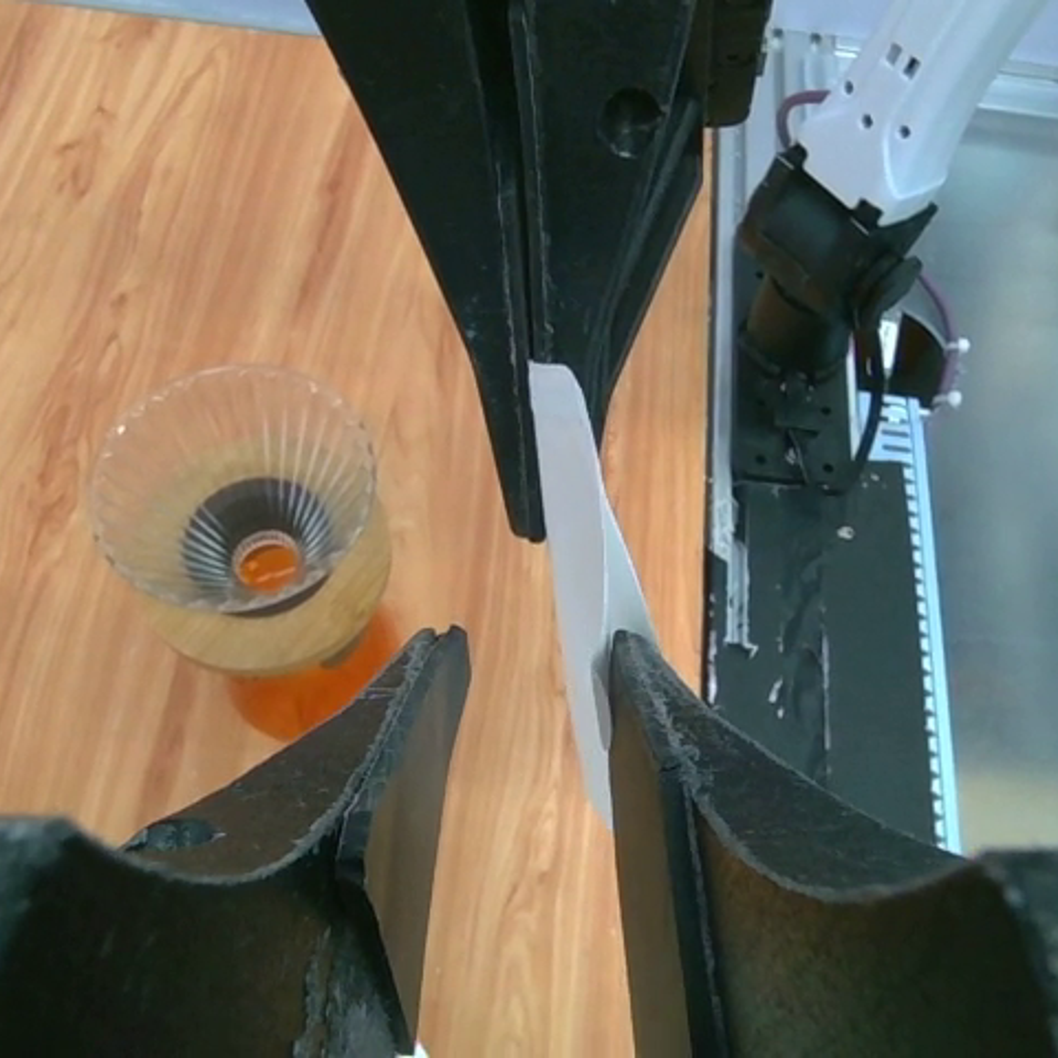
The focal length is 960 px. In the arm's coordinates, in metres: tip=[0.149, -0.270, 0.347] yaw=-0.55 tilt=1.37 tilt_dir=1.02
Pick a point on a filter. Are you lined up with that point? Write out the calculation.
Filter: at (234, 512)
Where the gripper would land if it went straight down: (506, 907)
Offset right in the picture ≈ -0.112 m
Offset up in the picture ≈ 0.129 m
Picture right, in the arm's axes = (cos(yaw), sin(yaw)) = (cos(-0.55), sin(-0.55)) = (0.853, -0.523)
Picture up, in the arm's axes = (-sin(yaw), cos(yaw)) = (0.523, 0.853)
Move = offset right * picture right + offset up * picture up = -0.112 * (0.853, -0.523) + 0.129 * (0.523, 0.853) = (-0.028, 0.169) m
New position = tip + move = (0.149, -0.270) + (-0.028, 0.169) = (0.121, -0.101) m
Length of the move = sqrt((-0.028)^2 + 0.169^2) = 0.171 m
Lined up (within 0.02 m)? 0.171 >= 0.02, so no
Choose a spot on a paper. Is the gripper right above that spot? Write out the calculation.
Paper: at (591, 567)
Where the gripper would land if it went straight down: (506, 907)
Offset right in the picture ≈ 0.011 m
Offset up in the picture ≈ 0.013 m
Picture right, in the arm's axes = (cos(yaw), sin(yaw)) = (cos(-0.55), sin(-0.55)) = (0.853, -0.523)
Picture up, in the arm's axes = (-sin(yaw), cos(yaw)) = (0.523, 0.853)
Move = offset right * picture right + offset up * picture up = 0.011 * (0.853, -0.523) + 0.013 * (0.523, 0.853) = (0.016, 0.005) m
New position = tip + move = (0.149, -0.270) + (0.016, 0.005) = (0.165, -0.265) m
Length of the move = sqrt(0.016^2 + 0.005^2) = 0.017 m
Lined up (within 0.02 m)? 0.017 < 0.02, so yes
